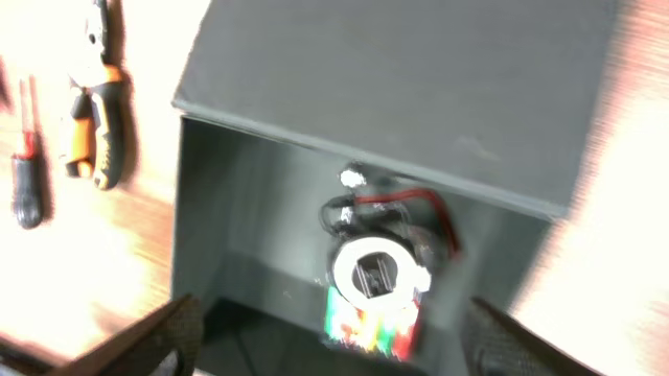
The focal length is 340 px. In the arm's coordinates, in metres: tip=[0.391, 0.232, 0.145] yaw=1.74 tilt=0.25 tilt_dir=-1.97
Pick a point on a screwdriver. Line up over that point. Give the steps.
Screwdriver: at (26, 205)
Going straight down, the gripper lands at: (379, 175)
Gap right in the picture ~ -0.329 m
Gap up in the picture ~ -0.047 m
Picture right, in the arm's axes = (cos(yaw), sin(yaw)) = (cos(1.74), sin(1.74)) = (-0.168, 0.986)
Picture up, in the arm's axes = (-sin(yaw), cos(yaw)) = (-0.986, -0.168)
Move = gap right * picture right + gap up * picture up = -0.329 * (-0.168, 0.986) + (-0.047) * (-0.986, -0.168) = (0.102, -0.316) m
New position = tip + move = (0.391, 0.232) + (0.102, -0.316) = (0.493, -0.084) m
Distance to move = sqrt(0.102**2 + (-0.316)**2) = 0.332 m
Lined up before the move (within 0.02 m)? 0.332 >= 0.02, so no
